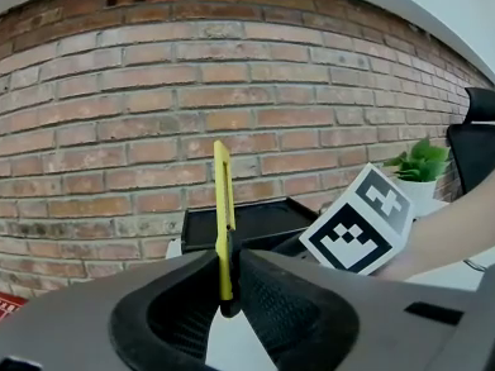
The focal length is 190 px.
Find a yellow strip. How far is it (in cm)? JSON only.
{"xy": [224, 204], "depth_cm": 11.2}
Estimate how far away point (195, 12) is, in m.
0.418
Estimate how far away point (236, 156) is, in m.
0.457
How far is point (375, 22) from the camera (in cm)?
52.0
